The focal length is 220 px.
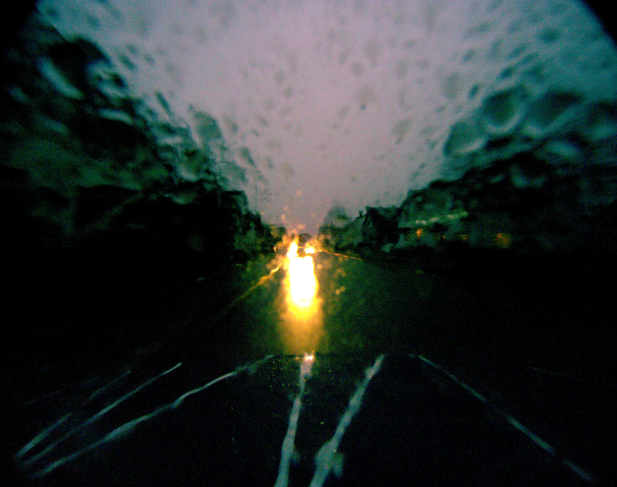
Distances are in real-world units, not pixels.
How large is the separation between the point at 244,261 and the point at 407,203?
24183 millimetres

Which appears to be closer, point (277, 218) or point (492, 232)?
point (492, 232)

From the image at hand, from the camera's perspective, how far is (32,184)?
21.5 feet

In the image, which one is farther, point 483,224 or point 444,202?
point 444,202

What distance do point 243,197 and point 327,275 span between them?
27955 millimetres

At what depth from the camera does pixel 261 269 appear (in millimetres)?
13659

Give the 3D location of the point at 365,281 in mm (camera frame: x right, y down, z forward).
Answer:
(2147, 1355, 8289)

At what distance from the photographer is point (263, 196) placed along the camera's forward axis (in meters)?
19.9

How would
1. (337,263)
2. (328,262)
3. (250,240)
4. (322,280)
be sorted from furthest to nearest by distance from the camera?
1. (250,240)
2. (328,262)
3. (337,263)
4. (322,280)

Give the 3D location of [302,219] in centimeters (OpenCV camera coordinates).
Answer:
(-83, -292, 2375)

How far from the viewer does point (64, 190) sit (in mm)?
7451

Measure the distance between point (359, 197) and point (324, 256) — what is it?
7.34 meters

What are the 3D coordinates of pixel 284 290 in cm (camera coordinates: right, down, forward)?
(-89, 159, 775)

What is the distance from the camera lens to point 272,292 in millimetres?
7539

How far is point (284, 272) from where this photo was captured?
12.8 metres

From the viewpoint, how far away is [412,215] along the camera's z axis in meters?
29.8

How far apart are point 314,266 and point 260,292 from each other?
6512mm

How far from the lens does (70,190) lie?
7.64 m

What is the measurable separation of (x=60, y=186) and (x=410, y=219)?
32217mm

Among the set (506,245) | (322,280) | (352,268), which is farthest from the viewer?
(506,245)

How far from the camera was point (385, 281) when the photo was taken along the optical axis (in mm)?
8195

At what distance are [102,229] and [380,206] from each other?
43.8 metres

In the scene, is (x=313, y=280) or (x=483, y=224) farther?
(x=483, y=224)
